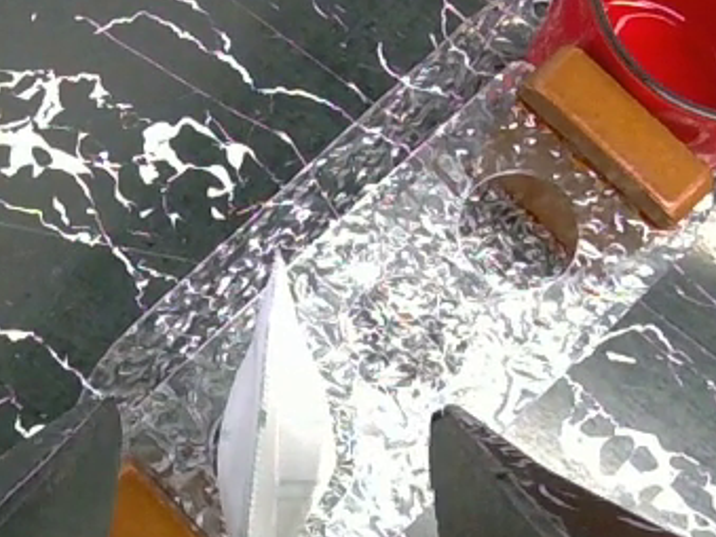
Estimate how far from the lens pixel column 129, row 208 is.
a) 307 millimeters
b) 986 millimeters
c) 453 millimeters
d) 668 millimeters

a

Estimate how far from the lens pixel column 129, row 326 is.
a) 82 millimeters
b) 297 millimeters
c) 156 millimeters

b

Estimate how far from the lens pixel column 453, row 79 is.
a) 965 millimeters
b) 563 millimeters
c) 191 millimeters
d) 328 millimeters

d

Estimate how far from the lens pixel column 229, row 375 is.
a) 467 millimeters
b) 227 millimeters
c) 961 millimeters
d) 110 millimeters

b

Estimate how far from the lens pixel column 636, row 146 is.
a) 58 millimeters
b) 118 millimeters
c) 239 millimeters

c

